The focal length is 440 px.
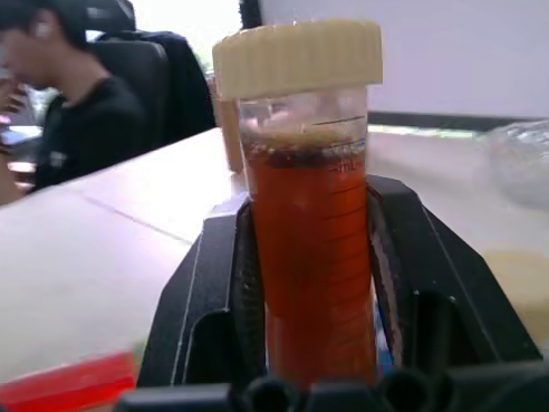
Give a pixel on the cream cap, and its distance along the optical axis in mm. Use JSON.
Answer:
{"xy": [299, 59], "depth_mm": 71}

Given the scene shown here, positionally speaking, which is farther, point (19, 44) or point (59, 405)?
point (19, 44)

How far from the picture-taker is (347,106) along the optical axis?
0.257 feet

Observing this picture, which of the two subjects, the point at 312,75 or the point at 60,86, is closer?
the point at 312,75

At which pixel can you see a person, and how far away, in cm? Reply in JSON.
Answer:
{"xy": [67, 108], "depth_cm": 99.2}

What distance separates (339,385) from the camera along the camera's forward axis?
59mm

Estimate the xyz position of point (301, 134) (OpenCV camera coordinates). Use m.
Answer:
(0.005, -0.013, 0.078)

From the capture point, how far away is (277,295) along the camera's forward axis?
0.298ft

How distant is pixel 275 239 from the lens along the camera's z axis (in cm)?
8.7

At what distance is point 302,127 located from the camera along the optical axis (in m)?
0.078

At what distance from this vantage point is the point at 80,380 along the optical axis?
24.5 cm

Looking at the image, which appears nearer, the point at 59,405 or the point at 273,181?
the point at 273,181

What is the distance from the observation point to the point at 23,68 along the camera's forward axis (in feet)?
2.983

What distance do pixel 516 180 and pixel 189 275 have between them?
0.418 m

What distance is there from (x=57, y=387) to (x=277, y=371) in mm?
198

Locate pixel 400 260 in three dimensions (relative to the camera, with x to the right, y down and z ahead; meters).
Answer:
(0.019, 0.008, 0.069)

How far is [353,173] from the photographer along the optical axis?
83 mm

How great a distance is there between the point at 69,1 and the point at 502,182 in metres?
0.914

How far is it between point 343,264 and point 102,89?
1.028 metres
